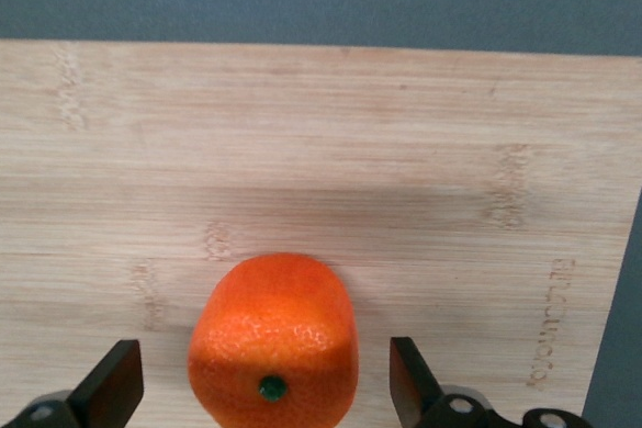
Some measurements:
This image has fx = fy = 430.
Taking max over x of the image's centre point and the bamboo cutting board near (x=462, y=183), which would be picked, the centre or the object? -> the object
Right or left: which direction should I push the bamboo cutting board near (x=462, y=183) to widen its gap from the photo's centre line? -> right
